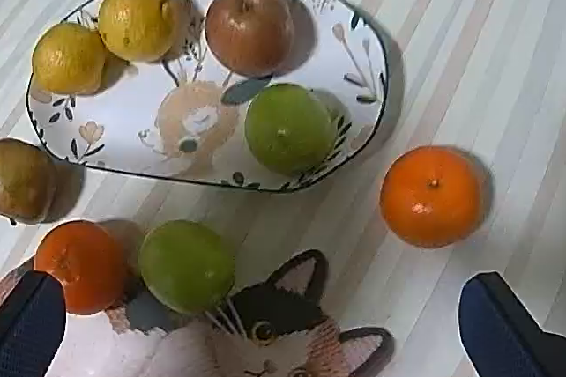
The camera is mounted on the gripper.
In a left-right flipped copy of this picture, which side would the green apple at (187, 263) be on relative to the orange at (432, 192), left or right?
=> Right
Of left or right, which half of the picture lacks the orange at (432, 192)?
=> Left
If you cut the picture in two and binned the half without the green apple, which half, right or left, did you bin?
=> Right
